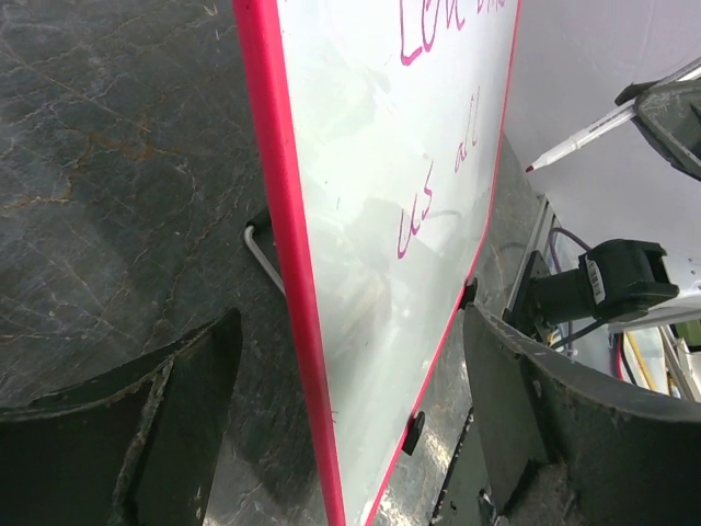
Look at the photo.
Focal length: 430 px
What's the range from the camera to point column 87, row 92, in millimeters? Its depth is about 205 mm.
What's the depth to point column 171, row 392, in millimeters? Maybe 94 mm.
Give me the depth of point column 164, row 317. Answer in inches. Looks like 7.9 in.
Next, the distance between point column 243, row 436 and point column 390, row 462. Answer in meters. Looks like 0.082 m.
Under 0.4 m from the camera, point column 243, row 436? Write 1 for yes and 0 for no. 1
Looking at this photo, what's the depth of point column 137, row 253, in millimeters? The camera is 200 mm from point column 137, row 253.
